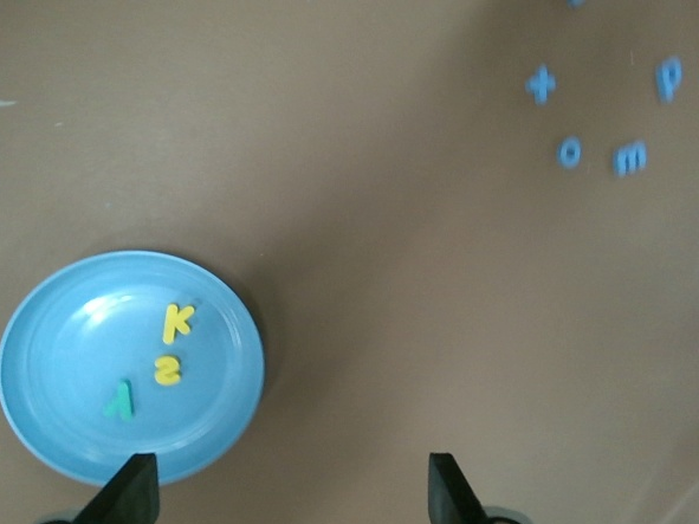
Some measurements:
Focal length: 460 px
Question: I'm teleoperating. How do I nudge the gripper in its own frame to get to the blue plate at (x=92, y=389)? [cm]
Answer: 18.0 cm to the left; 3.9 cm down; 20.6 cm forward

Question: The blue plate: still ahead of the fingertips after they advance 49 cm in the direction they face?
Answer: nope

